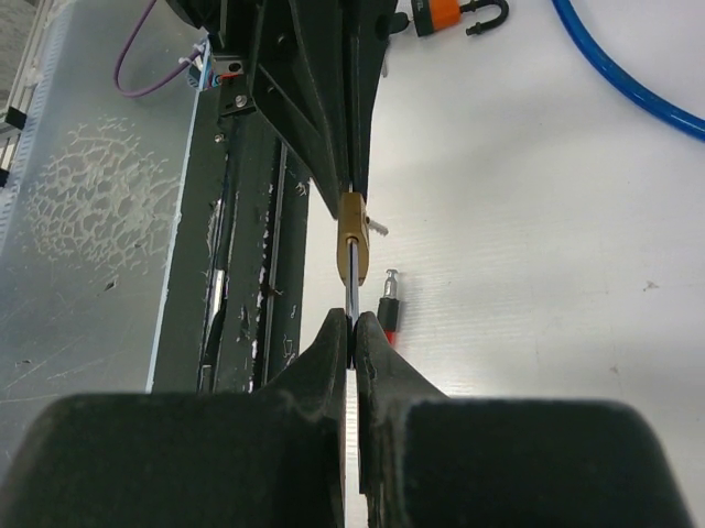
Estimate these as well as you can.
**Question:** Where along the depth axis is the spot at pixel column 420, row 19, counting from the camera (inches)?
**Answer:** About 15.8 inches from the camera.

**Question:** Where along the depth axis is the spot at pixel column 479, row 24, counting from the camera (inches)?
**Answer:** About 15.2 inches from the camera.

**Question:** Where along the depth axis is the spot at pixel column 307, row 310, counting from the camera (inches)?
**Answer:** About 15.0 inches from the camera.

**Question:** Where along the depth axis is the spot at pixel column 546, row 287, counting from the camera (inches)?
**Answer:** About 12.1 inches from the camera.

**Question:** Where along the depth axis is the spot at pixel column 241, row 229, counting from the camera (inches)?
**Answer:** About 17.4 inches from the camera.

